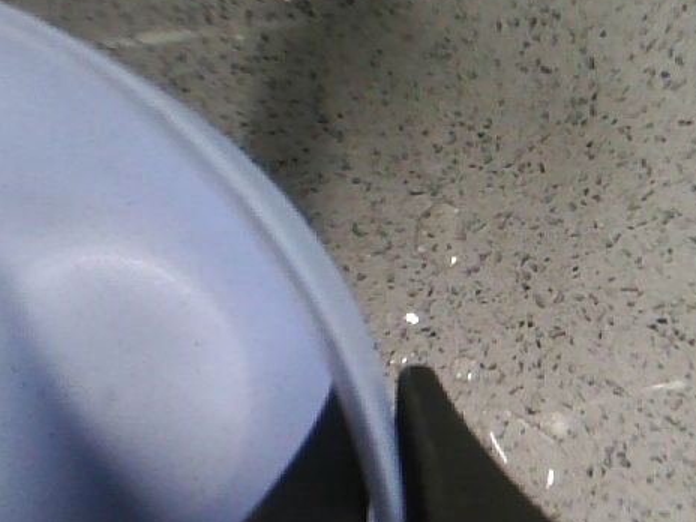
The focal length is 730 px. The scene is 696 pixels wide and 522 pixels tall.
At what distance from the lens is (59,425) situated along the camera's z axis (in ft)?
0.515

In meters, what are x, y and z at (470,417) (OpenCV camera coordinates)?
(0.036, 0.046, 0.216)

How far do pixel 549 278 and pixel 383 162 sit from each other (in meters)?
0.060

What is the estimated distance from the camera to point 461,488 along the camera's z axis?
80 millimetres

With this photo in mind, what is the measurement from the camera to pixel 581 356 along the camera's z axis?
20.9 centimetres

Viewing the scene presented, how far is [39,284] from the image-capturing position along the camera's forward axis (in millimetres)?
153

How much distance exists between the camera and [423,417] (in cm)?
9.6

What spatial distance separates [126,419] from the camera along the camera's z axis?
0.508 ft

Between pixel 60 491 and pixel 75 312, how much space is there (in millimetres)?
37

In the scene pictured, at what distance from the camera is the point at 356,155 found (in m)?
0.222

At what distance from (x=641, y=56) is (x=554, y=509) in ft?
0.432

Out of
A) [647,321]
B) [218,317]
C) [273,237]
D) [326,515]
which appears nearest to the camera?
[326,515]

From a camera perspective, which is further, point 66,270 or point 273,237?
point 66,270

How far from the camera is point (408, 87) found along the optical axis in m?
0.218

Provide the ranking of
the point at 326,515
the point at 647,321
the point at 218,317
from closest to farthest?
the point at 326,515
the point at 218,317
the point at 647,321

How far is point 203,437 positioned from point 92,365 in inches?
1.08

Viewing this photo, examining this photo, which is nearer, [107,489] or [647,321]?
[107,489]

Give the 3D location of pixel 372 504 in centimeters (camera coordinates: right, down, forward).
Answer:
(0.3, 2.9, 9.0)

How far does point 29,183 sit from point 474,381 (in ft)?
0.434

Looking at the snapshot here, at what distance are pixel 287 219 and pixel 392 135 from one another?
11.3 centimetres

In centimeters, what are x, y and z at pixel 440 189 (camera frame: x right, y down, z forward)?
(2.7, -2.1, 21.7)

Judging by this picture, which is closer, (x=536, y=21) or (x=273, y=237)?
(x=273, y=237)

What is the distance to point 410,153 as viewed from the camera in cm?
21.8
